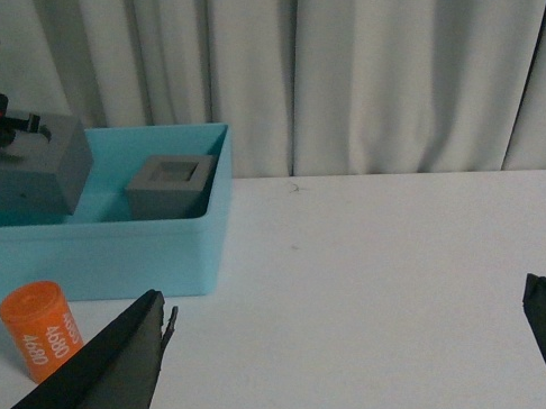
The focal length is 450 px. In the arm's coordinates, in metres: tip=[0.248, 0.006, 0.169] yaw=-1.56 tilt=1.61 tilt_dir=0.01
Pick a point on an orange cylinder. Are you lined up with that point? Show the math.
Orange cylinder: pixel (36, 316)
Spot straight below the gripper: below the picture
Error right in the picture ~ -0.212 m
Error up in the picture ~ 0.184 m
Picture right, in the arm's axes = (cos(yaw), sin(yaw)) = (cos(-1.56), sin(-1.56)) = (0.011, -1.000)
Picture up, in the arm's axes = (-sin(yaw), cos(yaw)) = (1.000, 0.011)
Move = error right * picture right + error up * picture up = -0.212 * (0.011, -1.000) + 0.184 * (1.000, 0.011) = (0.182, 0.214) m
Goal = tip + move = (0.248, 0.006) + (0.182, 0.214) = (0.430, 0.220) m
Distance to move = sqrt(0.182**2 + 0.214**2) = 0.281 m
Lined up (within 0.02 m)? 0.281 >= 0.02, so no
